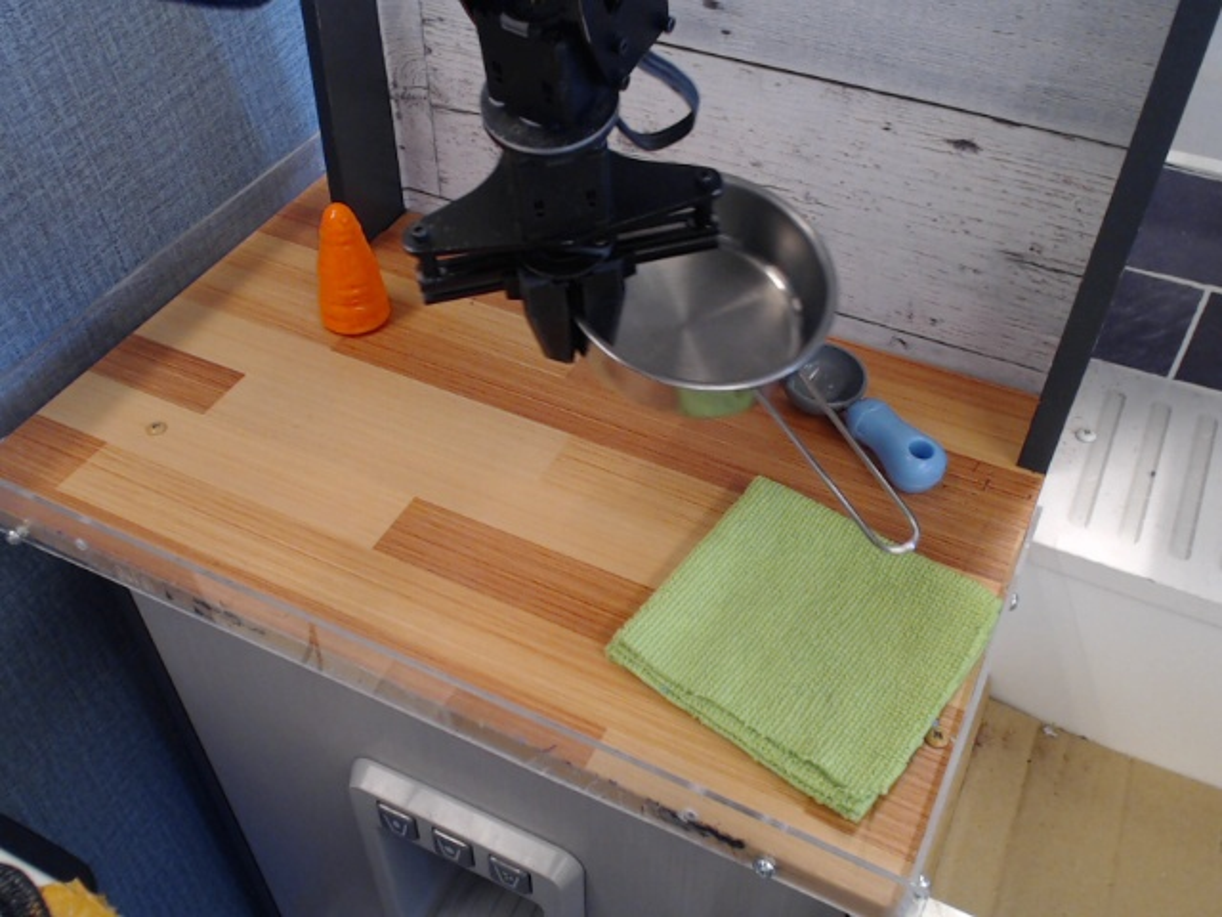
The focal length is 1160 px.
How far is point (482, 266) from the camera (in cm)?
38.3
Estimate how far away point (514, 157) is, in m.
0.334
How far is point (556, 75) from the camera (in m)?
0.305
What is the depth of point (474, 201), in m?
0.374
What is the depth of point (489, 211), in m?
0.371
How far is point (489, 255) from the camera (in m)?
0.385
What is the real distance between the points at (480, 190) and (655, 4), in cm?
8.9
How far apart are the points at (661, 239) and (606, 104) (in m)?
0.066
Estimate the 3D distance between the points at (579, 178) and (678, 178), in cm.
4.2
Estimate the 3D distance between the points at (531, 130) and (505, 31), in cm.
3.1
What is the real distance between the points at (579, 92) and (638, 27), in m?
0.023
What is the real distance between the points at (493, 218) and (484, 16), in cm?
7.9
